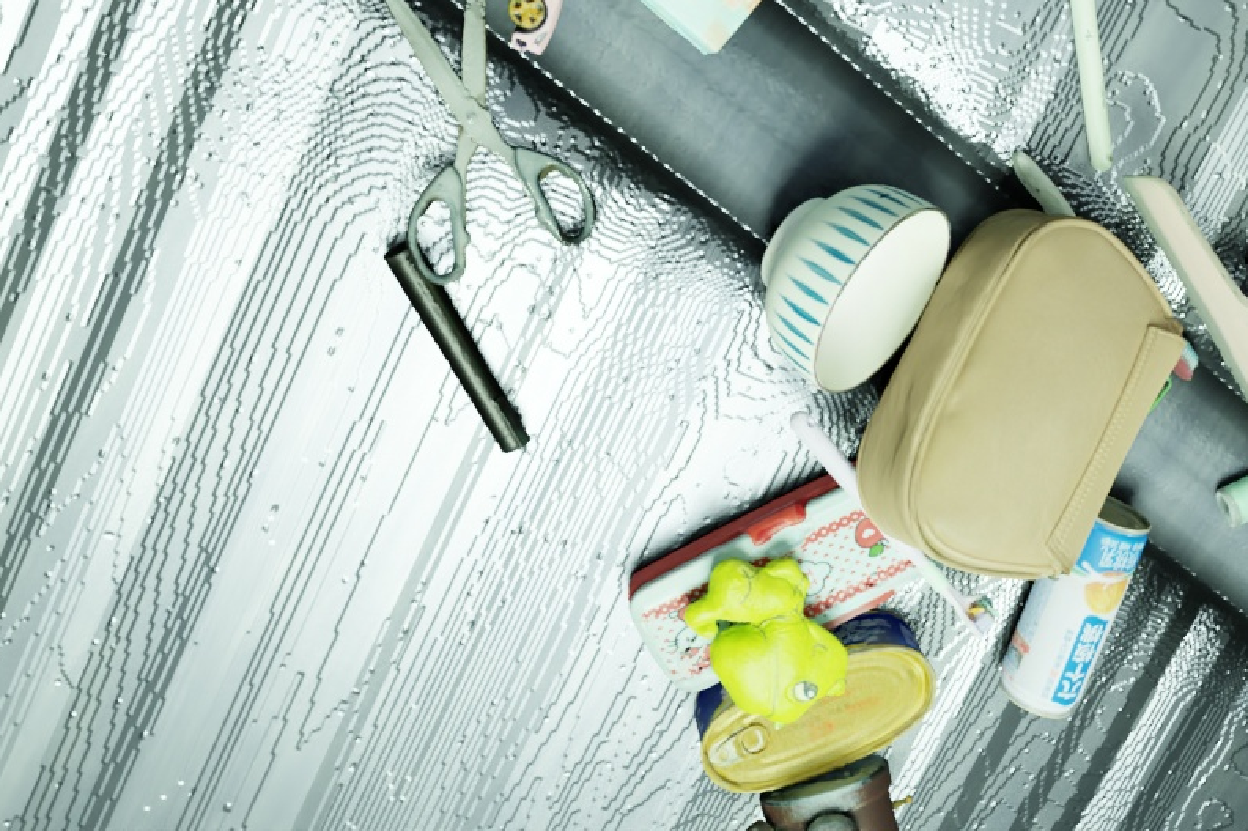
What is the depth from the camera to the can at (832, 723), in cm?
88.1
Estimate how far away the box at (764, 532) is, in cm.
85.6
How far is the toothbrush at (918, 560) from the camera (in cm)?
83.2
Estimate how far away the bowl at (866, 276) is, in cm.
78.6
